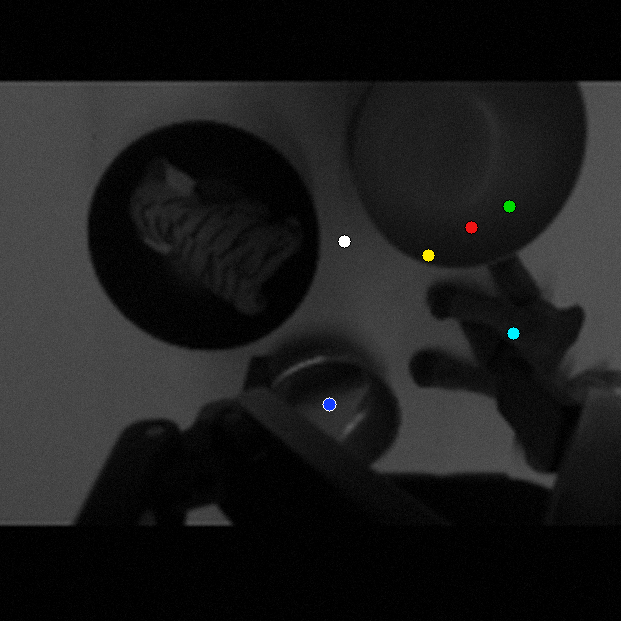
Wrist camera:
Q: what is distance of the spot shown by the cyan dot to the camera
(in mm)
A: 371 millimetres
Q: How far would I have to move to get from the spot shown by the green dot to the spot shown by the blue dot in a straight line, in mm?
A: 229 millimetres
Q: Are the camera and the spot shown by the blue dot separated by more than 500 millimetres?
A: no
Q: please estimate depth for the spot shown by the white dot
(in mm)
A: 396 millimetres
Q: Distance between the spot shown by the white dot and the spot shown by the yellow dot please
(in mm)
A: 81 millimetres
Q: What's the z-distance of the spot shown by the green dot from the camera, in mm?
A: 370 millimetres
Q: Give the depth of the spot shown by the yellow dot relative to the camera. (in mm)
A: 354 millimetres
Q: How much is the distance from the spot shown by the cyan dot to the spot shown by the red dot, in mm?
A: 99 millimetres
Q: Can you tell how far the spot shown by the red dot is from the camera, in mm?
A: 377 millimetres
